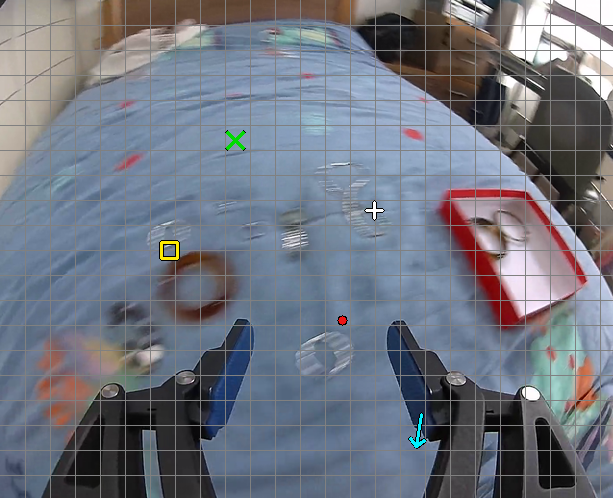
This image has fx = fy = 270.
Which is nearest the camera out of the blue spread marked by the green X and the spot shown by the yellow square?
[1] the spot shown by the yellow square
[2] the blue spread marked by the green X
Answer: 1
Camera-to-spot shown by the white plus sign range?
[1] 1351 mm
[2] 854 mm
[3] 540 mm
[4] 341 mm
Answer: 4
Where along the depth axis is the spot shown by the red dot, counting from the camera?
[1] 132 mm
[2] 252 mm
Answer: 2
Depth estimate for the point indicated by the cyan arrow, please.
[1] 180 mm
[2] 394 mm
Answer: 1
